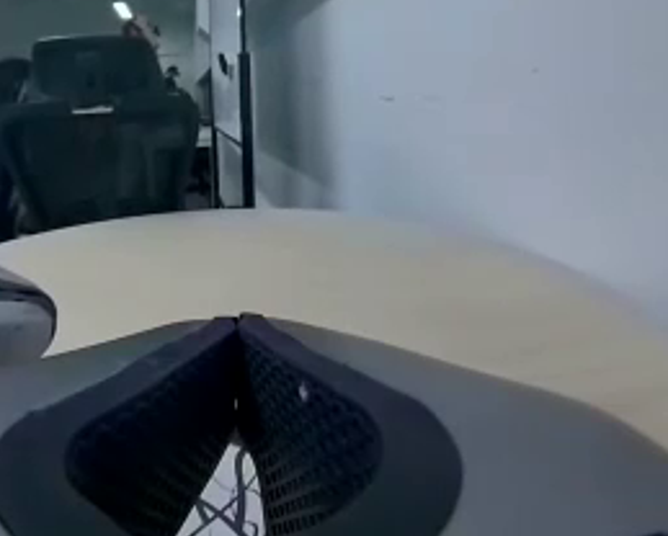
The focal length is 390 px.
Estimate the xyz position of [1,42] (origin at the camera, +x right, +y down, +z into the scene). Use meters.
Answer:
(-2.959, -1.838, 2.212)

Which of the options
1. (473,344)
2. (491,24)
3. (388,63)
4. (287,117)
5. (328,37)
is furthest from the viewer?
(287,117)

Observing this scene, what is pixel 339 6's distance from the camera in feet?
3.37

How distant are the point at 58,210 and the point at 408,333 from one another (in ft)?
2.91

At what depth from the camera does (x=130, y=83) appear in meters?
0.72

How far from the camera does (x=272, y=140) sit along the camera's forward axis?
2028mm

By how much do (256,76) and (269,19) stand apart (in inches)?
20.57

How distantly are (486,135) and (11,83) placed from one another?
3.884ft

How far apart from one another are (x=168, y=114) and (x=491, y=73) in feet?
2.29

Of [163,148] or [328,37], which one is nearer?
[163,148]

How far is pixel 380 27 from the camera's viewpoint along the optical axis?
86.2cm

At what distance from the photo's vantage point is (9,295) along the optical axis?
0.10 metres

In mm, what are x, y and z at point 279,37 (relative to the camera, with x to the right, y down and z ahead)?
(-222, -1088, 1620)

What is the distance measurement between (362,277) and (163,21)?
3478mm

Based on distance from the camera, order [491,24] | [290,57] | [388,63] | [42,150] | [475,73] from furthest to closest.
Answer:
1. [290,57]
2. [388,63]
3. [42,150]
4. [475,73]
5. [491,24]

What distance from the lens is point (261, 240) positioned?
0.68 meters

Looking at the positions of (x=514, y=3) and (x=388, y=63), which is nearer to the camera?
(x=514, y=3)

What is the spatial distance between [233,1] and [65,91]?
0.76m

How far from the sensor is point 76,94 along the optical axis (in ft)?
2.16

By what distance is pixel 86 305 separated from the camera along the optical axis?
1.419 ft

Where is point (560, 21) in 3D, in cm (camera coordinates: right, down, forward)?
(33.7, -30.5, 45.2)

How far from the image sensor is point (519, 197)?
0.62 m

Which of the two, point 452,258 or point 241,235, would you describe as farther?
point 241,235
